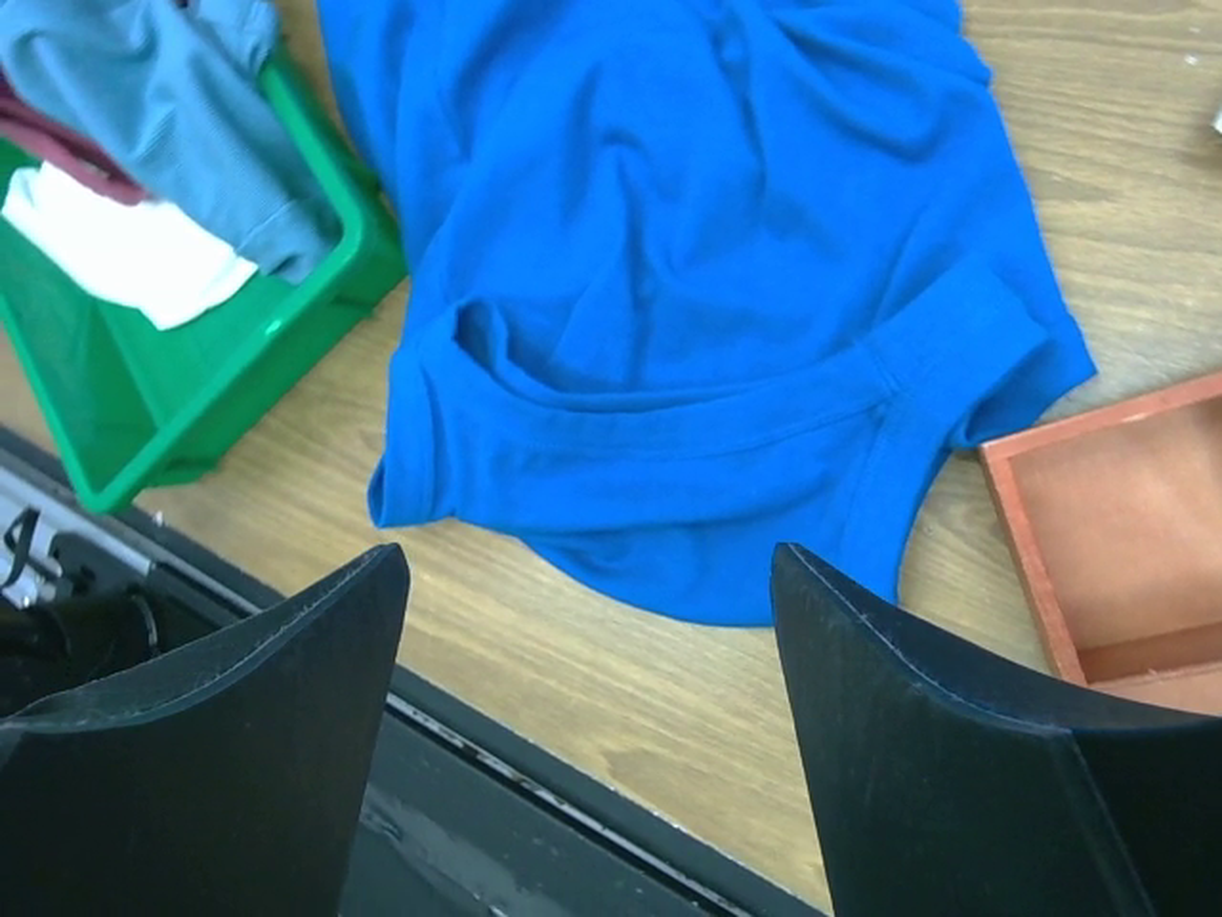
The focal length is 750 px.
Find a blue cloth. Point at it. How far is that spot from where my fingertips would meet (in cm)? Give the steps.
Where the fingertips would meet: at (585, 562), depth: about 14.9 cm
Blue cloth: at (736, 277), depth: about 33.4 cm
Forward = object depth - fingertip depth = 33.4 - 14.9 = 18.5 cm
Right of the fingertips: about 6.0 cm
Down from the fingertips: about -10.2 cm
Straight-line distance = sqrt(forward^2 + right^2 + down^2) = sqrt(18.5^2 + 6.0^2 + (-10.2)^2) = 22.0 cm
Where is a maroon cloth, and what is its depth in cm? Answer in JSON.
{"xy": [44, 138], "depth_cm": 40.6}
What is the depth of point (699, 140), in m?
0.33
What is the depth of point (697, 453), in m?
0.33
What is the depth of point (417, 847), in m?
0.41
